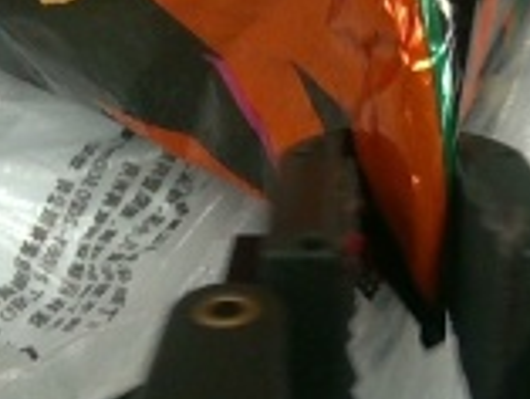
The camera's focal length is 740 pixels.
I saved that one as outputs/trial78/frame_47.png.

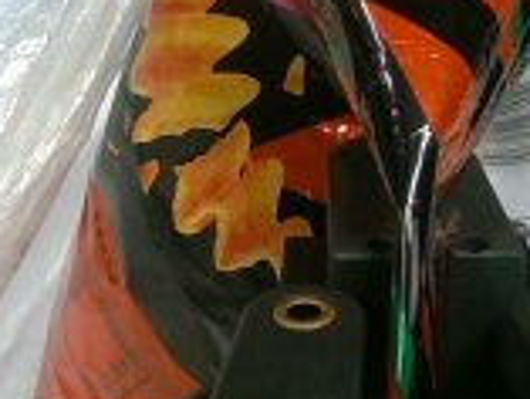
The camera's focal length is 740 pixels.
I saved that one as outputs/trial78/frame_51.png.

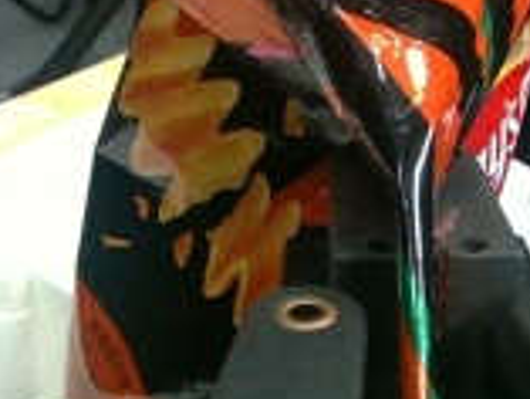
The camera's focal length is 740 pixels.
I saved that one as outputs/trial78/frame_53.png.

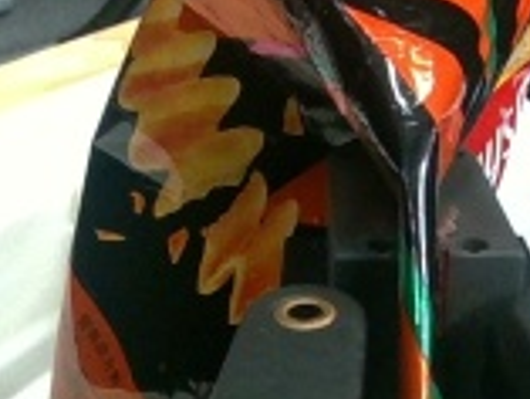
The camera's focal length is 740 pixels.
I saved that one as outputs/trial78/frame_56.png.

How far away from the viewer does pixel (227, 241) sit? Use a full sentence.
The distance between the lens and pixel (227, 241) is 127 millimeters.
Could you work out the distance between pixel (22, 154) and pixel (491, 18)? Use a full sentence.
The distance from pixel (22, 154) to pixel (491, 18) is 378 millimeters.
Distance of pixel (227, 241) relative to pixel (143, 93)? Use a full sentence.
distance from pixel (143, 93) to pixel (227, 241) is roughly 29 millimeters
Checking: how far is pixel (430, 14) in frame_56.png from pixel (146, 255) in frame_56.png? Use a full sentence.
Measured point to point, pixel (430, 14) in frame_56.png and pixel (146, 255) in frame_56.png are 71 millimeters apart.
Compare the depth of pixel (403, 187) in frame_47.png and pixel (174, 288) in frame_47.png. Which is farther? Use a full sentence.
Between pixel (403, 187) in frame_47.png and pixel (174, 288) in frame_47.png, the more distant from the lens is pixel (174, 288) in frame_47.png.
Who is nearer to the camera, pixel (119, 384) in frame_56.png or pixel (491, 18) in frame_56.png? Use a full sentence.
Between pixel (491, 18) in frame_56.png and pixel (119, 384) in frame_56.png, the nearer to the camera turns out to be pixel (491, 18) in frame_56.png.
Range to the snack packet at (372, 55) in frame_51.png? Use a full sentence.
The z-distance from the camera to the snack packet at (372, 55) in frame_51.png is 86 millimeters.
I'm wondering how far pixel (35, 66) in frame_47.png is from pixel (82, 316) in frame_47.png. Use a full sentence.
In the real scene, pixel (82, 316) in frame_47.png and pixel (35, 66) in frame_47.png are separated by 47 millimeters, point to point.
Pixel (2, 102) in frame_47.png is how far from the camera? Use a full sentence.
Pixel (2, 102) in frame_47.png is at a depth of 163 millimeters.
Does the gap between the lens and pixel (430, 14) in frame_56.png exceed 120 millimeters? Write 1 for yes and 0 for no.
0
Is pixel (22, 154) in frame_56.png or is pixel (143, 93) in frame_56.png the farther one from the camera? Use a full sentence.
Of pixel (22, 154) in frame_56.png and pixel (143, 93) in frame_56.png, the one farther from the camera is pixel (22, 154) in frame_56.png.
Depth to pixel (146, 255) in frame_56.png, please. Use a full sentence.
The camera sees pixel (146, 255) in frame_56.png at a depth of 137 millimeters.
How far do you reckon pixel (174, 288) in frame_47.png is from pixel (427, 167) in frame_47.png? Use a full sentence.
The straight-line distance between pixel (174, 288) in frame_47.png and pixel (427, 167) in frame_47.png is 61 millimeters.
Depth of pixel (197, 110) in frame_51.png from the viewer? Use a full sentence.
The range from the camera to pixel (197, 110) in frame_51.png is 120 millimeters.
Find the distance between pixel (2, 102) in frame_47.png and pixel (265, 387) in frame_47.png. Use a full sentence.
The straight-line distance between pixel (2, 102) in frame_47.png and pixel (265, 387) in frame_47.png is 121 millimeters.
